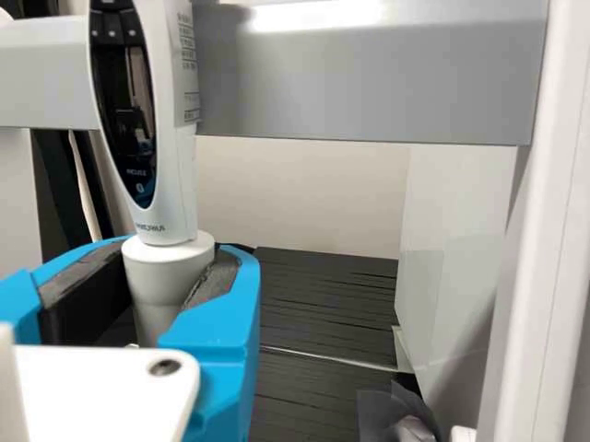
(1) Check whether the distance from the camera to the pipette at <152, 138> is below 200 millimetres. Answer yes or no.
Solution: yes
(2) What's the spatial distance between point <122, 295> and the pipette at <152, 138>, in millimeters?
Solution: 47
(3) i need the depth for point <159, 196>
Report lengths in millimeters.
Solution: 112
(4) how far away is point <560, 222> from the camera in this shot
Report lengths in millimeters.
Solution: 120
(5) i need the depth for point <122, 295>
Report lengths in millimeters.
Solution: 119
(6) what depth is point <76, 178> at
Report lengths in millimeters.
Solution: 1041
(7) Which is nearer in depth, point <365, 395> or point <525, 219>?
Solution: point <525, 219>
